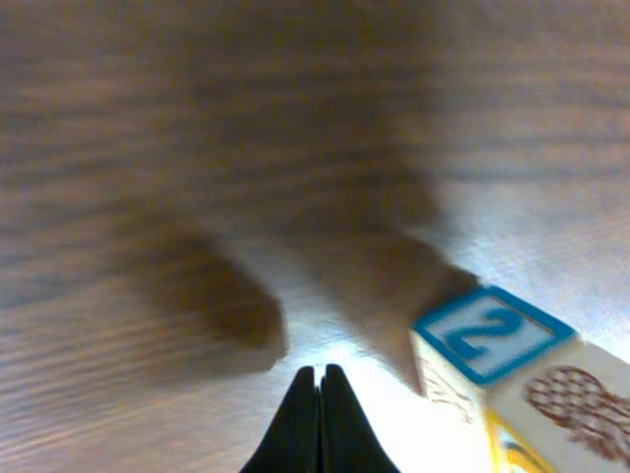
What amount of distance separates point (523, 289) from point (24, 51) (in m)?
0.139

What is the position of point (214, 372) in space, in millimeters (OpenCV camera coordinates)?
(-23, 31, 97)

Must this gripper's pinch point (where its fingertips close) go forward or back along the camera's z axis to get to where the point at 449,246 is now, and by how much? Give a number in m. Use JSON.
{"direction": "forward", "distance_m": 0.021}

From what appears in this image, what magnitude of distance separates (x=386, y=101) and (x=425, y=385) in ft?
0.272

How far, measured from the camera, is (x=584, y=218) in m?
0.138

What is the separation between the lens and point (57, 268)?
0.078 m

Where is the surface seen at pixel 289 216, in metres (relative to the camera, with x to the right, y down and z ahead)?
(-0.006, -0.004, 0.094)

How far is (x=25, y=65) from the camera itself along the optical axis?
0.068 m

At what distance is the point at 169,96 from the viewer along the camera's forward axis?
0.078 metres

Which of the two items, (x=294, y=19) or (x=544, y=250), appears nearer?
(x=294, y=19)

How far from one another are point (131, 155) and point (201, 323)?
0.038 metres

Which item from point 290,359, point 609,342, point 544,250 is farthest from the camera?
point 609,342

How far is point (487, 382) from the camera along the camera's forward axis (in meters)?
0.094

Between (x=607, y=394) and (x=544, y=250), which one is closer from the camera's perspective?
(x=607, y=394)

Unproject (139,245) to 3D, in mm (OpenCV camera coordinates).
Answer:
(-34, 2, 83)

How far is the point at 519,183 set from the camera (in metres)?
0.121

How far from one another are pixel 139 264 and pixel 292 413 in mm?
41

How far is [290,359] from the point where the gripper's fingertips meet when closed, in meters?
0.012

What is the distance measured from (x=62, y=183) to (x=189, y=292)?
3.1 cm

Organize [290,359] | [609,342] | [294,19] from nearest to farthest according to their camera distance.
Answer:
[294,19] < [290,359] < [609,342]

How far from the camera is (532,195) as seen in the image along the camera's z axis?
0.409ft

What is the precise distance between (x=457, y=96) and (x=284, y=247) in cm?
5.6

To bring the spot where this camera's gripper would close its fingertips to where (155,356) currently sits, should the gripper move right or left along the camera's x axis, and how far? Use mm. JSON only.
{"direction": "left", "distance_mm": 35}

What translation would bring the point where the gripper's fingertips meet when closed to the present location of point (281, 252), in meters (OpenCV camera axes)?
(-0.008, -0.030, 0.001)

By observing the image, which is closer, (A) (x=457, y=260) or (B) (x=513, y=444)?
(B) (x=513, y=444)

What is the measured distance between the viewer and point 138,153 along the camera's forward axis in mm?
78

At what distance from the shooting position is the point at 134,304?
85 millimetres
